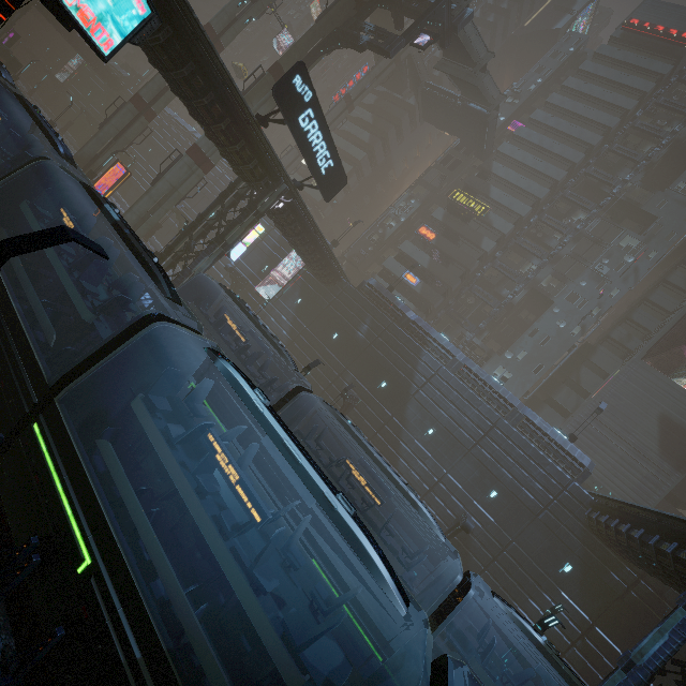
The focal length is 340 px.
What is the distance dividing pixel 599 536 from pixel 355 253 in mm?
38615

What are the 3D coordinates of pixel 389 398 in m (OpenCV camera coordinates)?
(4.03, 4.77, 29.62)

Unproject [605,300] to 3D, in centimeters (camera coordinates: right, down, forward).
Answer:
(2934, -474, 3841)

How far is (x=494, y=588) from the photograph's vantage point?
930 inches

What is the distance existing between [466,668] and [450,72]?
45.9m

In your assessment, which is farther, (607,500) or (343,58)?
(343,58)

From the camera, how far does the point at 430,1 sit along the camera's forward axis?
28.6 m

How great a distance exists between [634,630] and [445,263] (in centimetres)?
3513

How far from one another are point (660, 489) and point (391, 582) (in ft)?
129

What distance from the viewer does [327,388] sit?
103 feet

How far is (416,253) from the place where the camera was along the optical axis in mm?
43312

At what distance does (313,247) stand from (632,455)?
116 feet

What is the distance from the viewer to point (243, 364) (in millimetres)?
14602

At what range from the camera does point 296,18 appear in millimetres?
67312

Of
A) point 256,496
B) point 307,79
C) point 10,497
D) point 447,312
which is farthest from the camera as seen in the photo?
point 447,312

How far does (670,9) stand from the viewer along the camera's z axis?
4319 centimetres

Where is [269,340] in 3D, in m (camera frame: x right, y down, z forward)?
(-3.26, -0.12, 15.25)

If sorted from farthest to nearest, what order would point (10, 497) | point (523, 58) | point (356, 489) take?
point (523, 58)
point (356, 489)
point (10, 497)

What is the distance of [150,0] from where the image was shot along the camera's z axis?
271 inches

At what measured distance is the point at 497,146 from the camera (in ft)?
158

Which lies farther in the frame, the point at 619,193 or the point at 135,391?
the point at 619,193

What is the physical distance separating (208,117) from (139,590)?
19099mm

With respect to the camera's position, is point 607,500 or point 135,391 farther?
point 607,500
